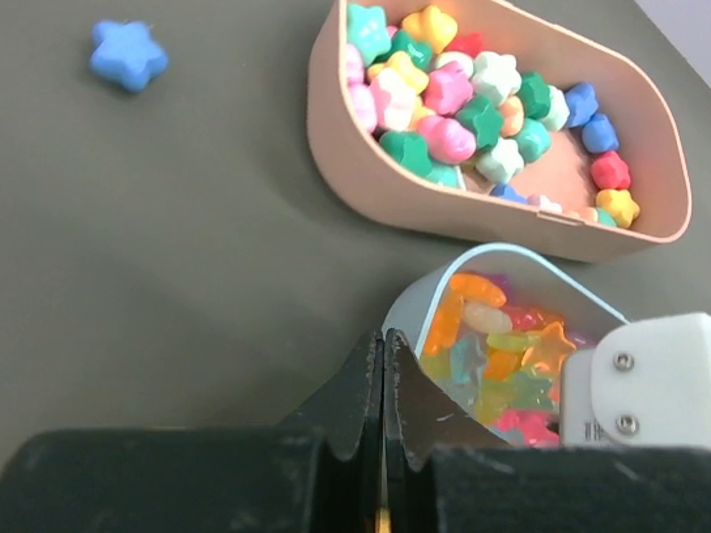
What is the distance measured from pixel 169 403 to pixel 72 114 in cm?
9.9

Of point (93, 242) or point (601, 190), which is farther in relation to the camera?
point (601, 190)

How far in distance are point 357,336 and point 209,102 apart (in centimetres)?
10.3

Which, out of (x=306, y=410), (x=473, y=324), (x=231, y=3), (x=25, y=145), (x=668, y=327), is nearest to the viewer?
(x=306, y=410)

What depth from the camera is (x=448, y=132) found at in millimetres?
196

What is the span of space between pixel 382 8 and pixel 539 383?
0.162 meters

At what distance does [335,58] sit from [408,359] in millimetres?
111

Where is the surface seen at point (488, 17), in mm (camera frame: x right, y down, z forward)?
(59, -111, 225)

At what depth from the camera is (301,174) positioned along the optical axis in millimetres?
202

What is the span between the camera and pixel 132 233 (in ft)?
0.552

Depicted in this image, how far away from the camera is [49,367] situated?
0.483 ft

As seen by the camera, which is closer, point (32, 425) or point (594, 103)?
point (32, 425)

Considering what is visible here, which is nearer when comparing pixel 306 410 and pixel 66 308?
pixel 306 410

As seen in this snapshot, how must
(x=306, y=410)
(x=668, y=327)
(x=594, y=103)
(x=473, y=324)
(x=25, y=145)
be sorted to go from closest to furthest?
(x=306, y=410) → (x=668, y=327) → (x=25, y=145) → (x=473, y=324) → (x=594, y=103)

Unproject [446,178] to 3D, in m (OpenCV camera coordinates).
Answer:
(0.036, -0.035, 0.203)

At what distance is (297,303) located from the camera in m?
0.186

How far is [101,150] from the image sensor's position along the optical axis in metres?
0.172

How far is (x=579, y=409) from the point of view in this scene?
0.484 feet

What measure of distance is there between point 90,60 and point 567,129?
231 millimetres

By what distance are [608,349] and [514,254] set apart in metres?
0.047

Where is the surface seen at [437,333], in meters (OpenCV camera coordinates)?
(0.030, 0.024, 0.183)

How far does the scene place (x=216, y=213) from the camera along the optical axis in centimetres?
18.2

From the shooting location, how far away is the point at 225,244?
0.592 feet
